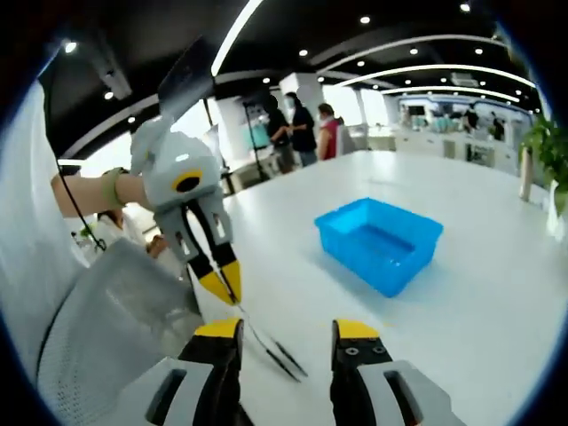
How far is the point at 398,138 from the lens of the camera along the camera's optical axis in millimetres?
2132

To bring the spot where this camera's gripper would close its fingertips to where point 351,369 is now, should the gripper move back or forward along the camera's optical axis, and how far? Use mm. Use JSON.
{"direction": "back", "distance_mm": 73}

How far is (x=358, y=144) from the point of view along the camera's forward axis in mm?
1616

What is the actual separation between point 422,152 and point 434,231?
254.7cm

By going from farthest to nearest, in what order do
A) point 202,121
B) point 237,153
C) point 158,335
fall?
point 237,153 > point 202,121 > point 158,335

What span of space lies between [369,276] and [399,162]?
735mm

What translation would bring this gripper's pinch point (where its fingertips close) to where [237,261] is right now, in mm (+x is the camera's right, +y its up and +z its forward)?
(-58, 25, 75)

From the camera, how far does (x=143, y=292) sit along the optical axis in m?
0.20

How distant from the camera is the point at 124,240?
21.2cm

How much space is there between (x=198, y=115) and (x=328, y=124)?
3.18 meters

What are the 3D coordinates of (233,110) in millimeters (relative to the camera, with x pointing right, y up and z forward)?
(-1222, 2740, 3647)

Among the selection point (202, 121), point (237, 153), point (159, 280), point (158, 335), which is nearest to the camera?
point (158, 335)

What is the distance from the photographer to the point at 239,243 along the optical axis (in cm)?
40.2

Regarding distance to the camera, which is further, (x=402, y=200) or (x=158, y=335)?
(x=402, y=200)

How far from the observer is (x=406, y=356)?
121mm

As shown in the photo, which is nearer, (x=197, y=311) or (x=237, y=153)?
(x=197, y=311)

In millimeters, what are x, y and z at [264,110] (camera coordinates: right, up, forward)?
(-228, 1254, 1718)

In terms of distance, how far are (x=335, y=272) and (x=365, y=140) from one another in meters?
1.83

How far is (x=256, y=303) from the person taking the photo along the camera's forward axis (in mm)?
240

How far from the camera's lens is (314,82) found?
3.18 m

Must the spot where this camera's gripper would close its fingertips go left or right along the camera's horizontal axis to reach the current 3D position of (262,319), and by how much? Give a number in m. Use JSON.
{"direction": "left", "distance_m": 0.034}

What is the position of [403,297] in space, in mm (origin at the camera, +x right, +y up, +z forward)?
(141, -84, 183)

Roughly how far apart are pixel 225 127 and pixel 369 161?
397.9 centimetres

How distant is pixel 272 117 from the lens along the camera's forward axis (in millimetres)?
1896

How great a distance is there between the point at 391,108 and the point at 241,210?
21.464ft

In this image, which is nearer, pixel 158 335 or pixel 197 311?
pixel 158 335

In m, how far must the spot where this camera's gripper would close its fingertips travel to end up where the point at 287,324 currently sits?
0.09
